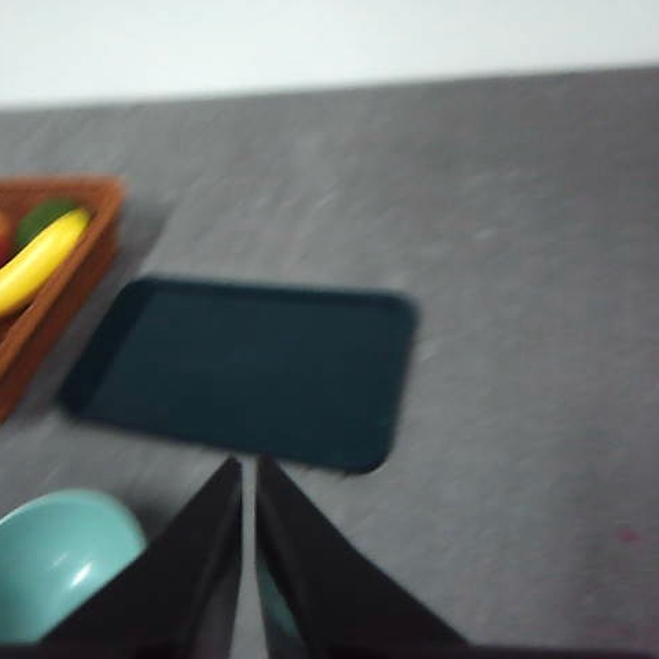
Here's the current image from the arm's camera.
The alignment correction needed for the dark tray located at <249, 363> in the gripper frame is 0.3 cm to the right and 12.8 cm down.
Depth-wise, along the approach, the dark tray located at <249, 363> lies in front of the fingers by 33.5 cm.
